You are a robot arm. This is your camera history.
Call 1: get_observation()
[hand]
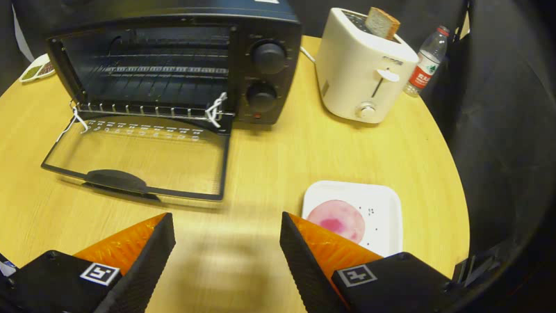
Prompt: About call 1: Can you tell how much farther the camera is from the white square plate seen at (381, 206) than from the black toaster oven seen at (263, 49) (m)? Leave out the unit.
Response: 0.082

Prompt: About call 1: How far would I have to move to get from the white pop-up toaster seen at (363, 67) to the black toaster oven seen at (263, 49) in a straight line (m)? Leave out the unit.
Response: 0.165

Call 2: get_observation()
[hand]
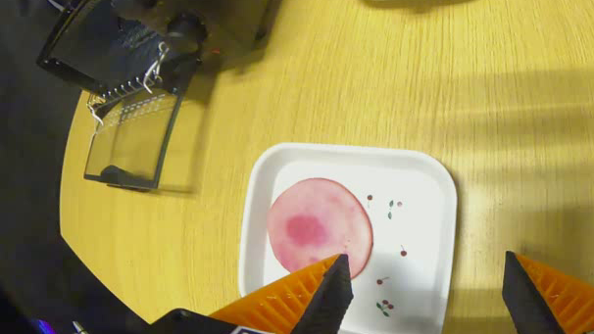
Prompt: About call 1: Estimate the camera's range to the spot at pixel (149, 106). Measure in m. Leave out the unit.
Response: 0.272

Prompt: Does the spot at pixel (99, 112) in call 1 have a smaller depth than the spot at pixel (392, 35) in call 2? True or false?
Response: False

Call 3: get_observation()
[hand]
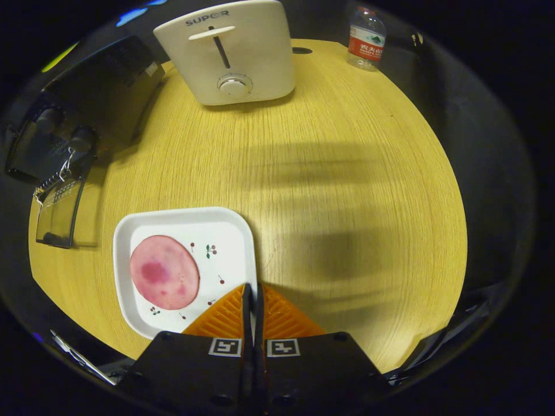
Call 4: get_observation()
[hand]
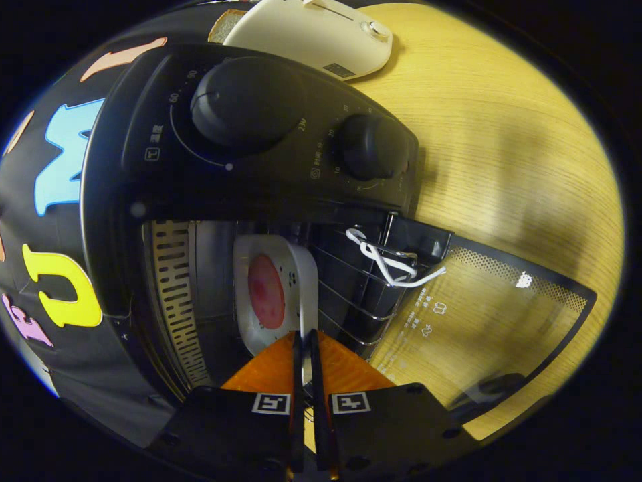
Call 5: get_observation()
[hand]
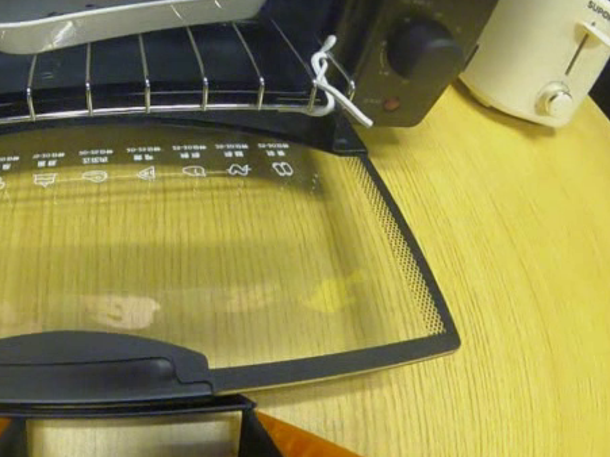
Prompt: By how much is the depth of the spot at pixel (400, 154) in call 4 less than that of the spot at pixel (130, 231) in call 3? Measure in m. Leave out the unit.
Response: 0.060

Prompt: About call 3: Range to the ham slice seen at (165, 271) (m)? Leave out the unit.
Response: 0.142

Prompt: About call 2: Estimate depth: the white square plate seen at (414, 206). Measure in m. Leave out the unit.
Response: 0.179

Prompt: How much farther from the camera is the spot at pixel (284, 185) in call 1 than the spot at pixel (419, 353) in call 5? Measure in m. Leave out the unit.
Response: 0.148

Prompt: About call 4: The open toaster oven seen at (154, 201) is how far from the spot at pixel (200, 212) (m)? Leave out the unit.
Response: 0.018

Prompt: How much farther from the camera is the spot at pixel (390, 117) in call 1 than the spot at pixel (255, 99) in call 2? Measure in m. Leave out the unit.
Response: 0.141

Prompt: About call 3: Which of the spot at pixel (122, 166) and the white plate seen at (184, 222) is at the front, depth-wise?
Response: white plate seen at (184, 222)

